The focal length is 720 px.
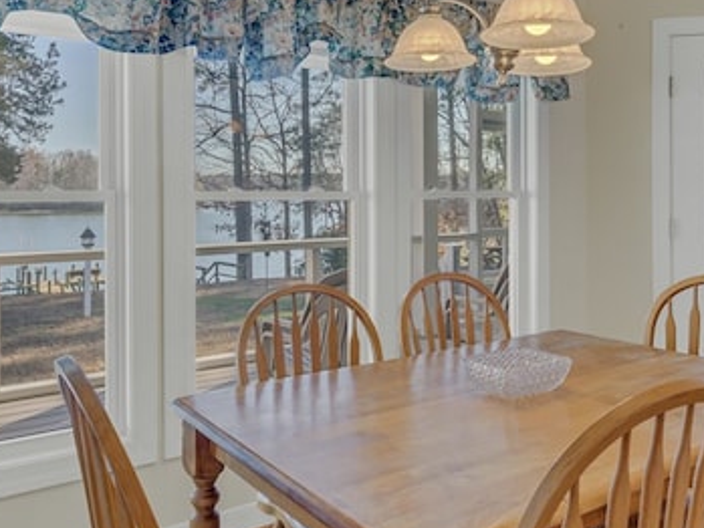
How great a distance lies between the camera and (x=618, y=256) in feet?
12.5

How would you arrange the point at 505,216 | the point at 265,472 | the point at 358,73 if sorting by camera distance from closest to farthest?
the point at 265,472, the point at 358,73, the point at 505,216

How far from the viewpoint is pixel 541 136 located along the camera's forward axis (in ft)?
11.8

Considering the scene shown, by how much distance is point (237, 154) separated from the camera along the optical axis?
2.67 meters

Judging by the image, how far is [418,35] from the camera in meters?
1.80

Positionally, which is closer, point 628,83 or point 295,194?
point 295,194

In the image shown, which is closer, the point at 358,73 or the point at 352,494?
the point at 352,494

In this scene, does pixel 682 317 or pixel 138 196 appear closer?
pixel 138 196

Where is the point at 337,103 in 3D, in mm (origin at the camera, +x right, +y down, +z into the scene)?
(-61, -677, 2971)

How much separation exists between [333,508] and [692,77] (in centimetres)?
330

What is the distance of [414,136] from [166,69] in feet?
3.86

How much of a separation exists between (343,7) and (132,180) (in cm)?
106

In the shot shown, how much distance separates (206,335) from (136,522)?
1653mm

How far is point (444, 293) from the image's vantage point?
3.22m

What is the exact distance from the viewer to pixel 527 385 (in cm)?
180

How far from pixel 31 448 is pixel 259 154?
1.28m

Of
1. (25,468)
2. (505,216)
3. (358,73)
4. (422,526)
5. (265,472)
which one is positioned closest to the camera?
(422,526)

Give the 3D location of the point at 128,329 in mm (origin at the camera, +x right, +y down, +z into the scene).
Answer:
(-753, 216, 2399)

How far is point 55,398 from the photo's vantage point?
2406 mm

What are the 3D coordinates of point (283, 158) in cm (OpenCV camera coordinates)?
(-27, -42, 280)

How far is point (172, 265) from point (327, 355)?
2.12 feet

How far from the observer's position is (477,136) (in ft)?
11.4

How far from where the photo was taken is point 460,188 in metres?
3.42
